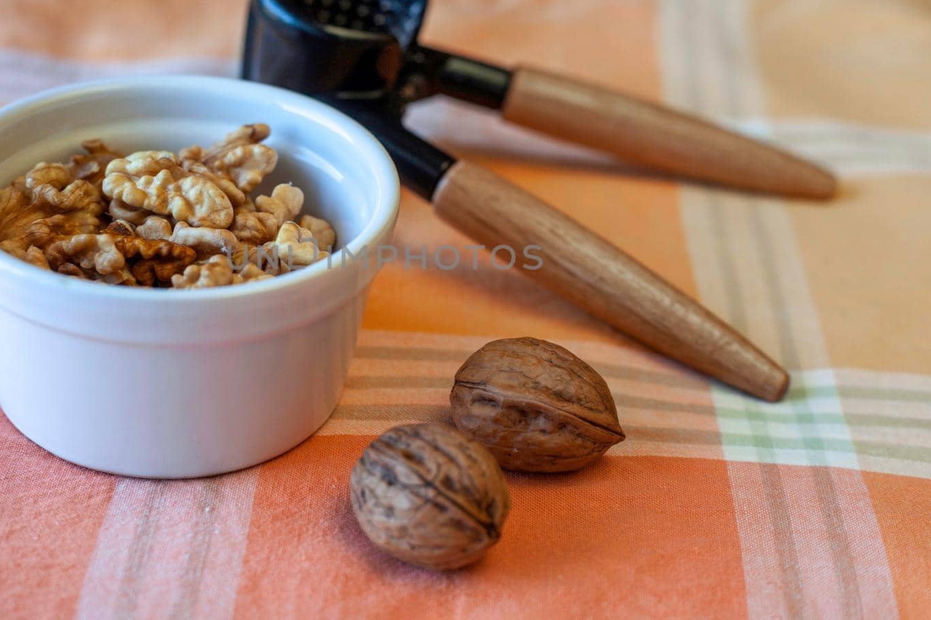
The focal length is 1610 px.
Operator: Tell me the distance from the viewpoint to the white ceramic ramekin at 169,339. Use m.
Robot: about 0.316 m
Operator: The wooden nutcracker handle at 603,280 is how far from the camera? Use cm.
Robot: about 39.2 cm
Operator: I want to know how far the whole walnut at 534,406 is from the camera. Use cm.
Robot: about 34.2 cm
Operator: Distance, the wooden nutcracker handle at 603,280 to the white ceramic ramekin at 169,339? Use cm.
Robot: about 12.2 cm
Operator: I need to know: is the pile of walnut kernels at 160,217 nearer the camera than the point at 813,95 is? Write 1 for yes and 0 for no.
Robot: 1
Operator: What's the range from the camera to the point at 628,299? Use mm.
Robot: about 389 mm
